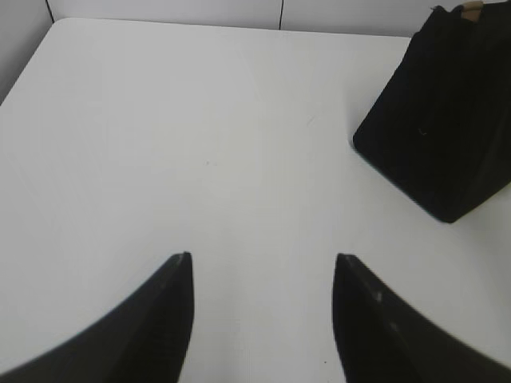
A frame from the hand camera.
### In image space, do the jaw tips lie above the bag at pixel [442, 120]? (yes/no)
No.

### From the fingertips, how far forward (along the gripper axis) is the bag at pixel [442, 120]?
Something like 29.9 cm.

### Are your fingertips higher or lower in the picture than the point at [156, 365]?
The fingertips are higher in the picture.

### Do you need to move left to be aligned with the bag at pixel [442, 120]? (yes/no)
No.

